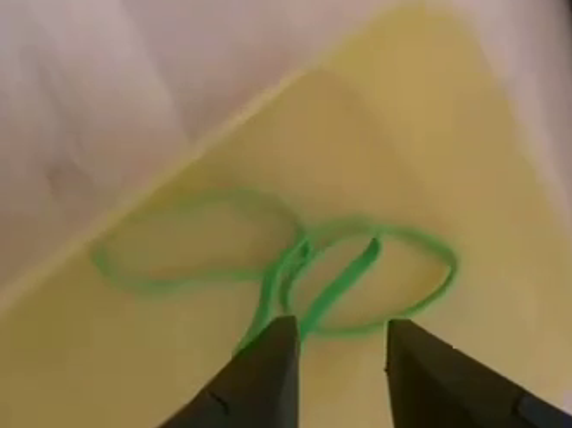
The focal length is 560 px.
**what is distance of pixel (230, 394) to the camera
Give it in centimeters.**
The camera is 7.2 cm from pixel (230, 394).

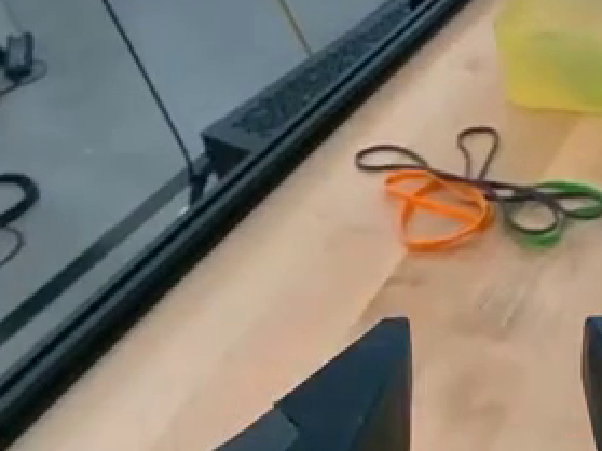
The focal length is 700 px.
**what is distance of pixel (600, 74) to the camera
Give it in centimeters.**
The camera is 44.2 cm from pixel (600, 74).

